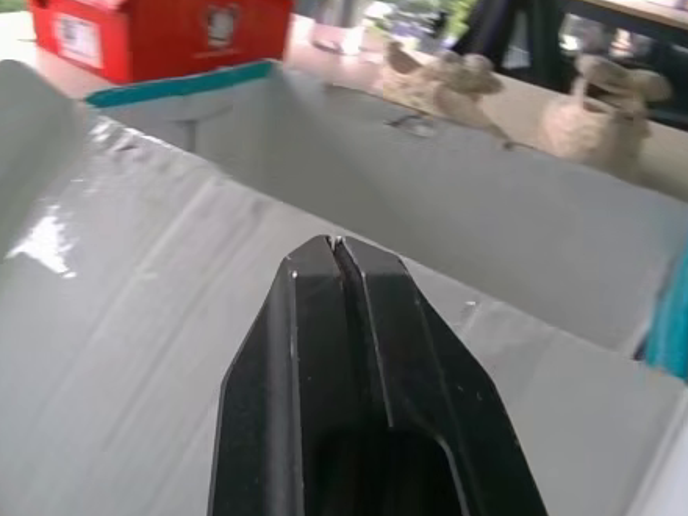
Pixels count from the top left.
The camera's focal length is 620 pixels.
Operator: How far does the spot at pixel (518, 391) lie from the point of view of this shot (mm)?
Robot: That's 163 mm.
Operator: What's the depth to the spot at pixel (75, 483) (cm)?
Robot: Its depth is about 18.7 cm.
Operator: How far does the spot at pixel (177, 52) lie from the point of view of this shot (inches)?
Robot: About 20.6 in from the camera.
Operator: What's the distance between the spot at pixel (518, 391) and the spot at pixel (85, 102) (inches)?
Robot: 7.5 in
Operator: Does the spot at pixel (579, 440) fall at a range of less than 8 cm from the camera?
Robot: no
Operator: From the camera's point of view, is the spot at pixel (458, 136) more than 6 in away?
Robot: yes
